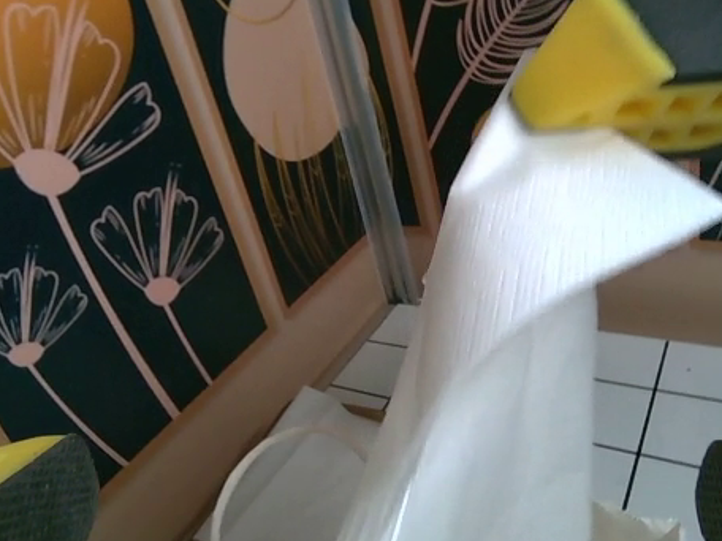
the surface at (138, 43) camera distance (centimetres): 61.9
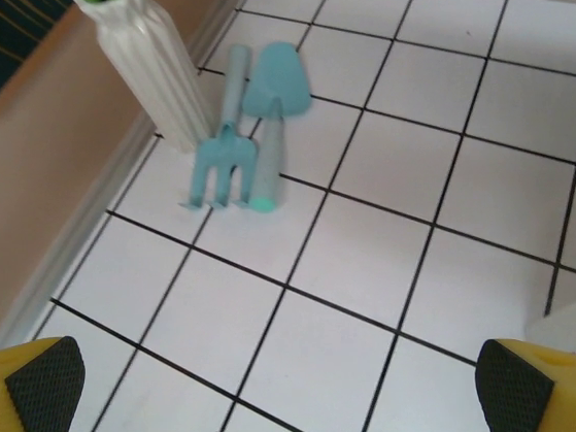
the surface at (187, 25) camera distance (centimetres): 52.9
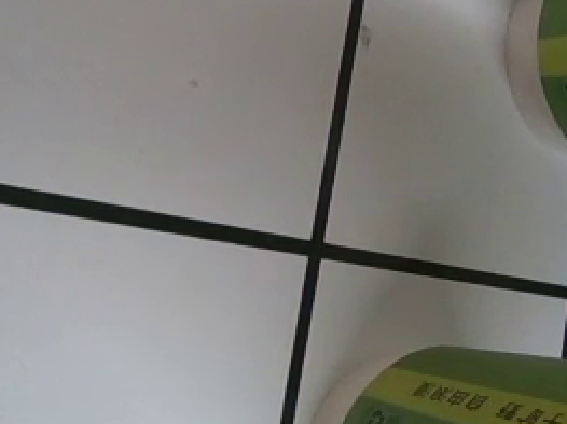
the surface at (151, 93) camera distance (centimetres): 18.6
